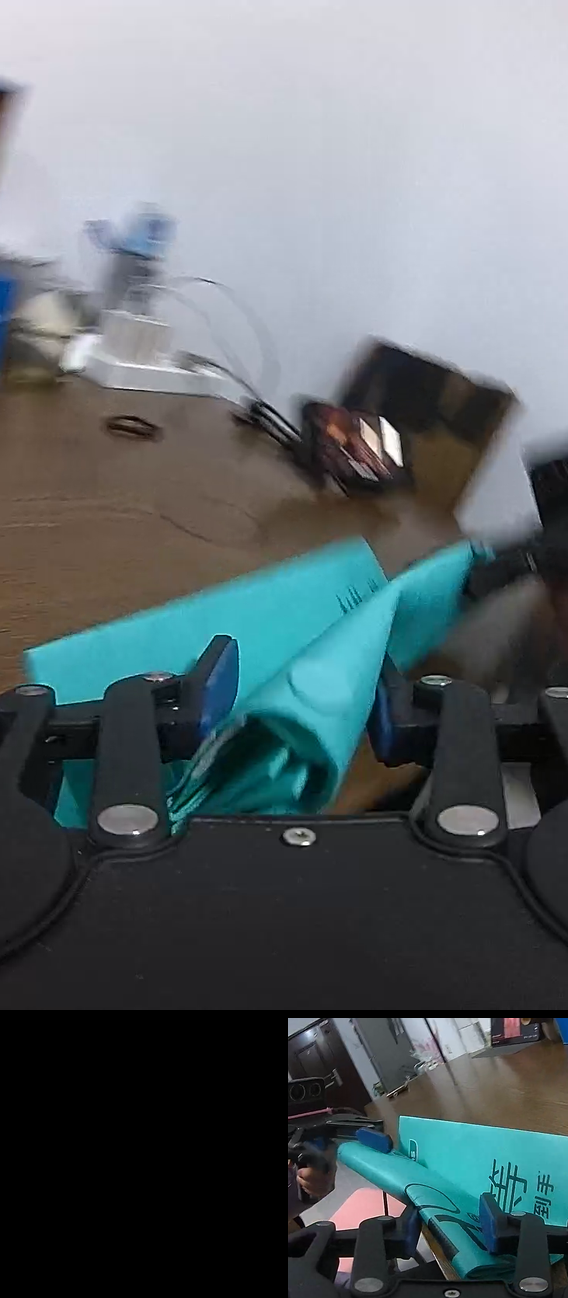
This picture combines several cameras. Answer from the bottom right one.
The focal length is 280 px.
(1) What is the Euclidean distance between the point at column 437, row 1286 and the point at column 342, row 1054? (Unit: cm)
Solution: around 479.5 cm
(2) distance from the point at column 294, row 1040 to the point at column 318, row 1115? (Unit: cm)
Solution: around 476.1 cm
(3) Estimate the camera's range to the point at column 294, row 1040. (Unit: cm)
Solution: around 415.3 cm
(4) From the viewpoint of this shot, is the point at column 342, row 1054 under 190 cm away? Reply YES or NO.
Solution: NO
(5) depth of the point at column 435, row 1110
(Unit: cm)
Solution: around 55.4 cm
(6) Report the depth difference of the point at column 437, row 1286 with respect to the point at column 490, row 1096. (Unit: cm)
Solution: around -40.5 cm
